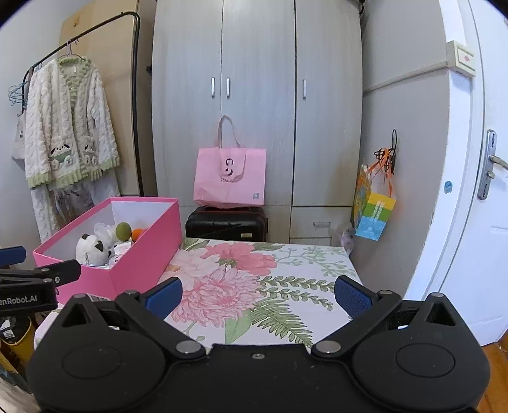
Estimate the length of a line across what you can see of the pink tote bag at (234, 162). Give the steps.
True size ≈ 31.1 cm
Edge pixels: (197, 160), (266, 164)
Size in the image = sqrt((266 - 197)^2 + (164 - 160)^2) = 69 px
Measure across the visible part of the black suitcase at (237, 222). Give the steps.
True size ≈ 35.7 cm
Edge pixels: (186, 221), (267, 224)
Size in the image = sqrt((267 - 186)^2 + (224 - 221)^2) = 81 px
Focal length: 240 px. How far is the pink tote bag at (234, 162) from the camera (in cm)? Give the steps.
Distance from the camera = focal length * true size / size in the image = 240 * 31.1 / 69 = 108.2 cm
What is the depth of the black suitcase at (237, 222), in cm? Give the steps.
Distance from the camera = focal length * true size / size in the image = 240 * 35.7 / 81 = 105.8 cm
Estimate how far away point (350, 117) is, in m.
1.018
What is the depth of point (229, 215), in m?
1.030
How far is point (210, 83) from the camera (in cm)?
93.8
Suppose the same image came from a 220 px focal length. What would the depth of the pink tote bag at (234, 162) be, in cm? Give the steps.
Distance from the camera = focal length * true size / size in the image = 220 * 31.1 / 69 = 99.2 cm
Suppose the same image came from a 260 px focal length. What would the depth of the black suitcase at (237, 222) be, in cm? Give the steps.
Distance from the camera = focal length * true size / size in the image = 260 * 35.7 / 81 = 114.6 cm
